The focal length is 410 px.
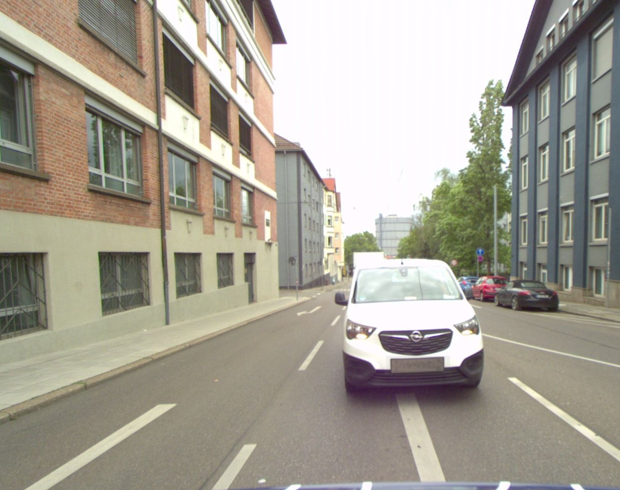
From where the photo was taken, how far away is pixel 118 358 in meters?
9.03

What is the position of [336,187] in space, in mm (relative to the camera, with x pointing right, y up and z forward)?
(5452, 10511, 77564)

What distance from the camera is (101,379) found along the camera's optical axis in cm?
728

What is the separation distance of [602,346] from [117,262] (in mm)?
12142

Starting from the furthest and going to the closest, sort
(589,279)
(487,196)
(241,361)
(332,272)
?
1. (332,272)
2. (487,196)
3. (589,279)
4. (241,361)

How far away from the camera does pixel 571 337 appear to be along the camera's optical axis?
9.51 metres

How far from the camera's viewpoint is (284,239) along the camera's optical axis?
4115 centimetres

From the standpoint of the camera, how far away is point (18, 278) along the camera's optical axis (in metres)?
8.94

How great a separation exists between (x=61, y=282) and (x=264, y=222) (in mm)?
17189

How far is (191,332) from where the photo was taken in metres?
12.7

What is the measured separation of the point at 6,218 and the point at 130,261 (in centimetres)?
413

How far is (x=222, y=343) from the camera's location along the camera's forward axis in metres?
11.3

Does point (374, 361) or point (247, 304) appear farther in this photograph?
point (247, 304)

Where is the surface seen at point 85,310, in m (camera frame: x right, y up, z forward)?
(-5.00, -1.53, 10.01)

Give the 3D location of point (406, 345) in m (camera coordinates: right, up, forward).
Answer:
(1.11, -1.13, 4.40)

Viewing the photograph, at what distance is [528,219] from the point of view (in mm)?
25533

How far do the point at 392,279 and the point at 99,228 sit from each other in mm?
7835

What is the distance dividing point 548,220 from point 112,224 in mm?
22198

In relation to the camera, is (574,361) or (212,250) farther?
(212,250)

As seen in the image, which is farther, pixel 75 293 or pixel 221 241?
pixel 221 241

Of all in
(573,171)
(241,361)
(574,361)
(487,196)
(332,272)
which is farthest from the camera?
(332,272)

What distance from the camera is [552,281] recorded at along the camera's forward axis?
21.1 meters

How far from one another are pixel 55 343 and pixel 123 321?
7.60 ft
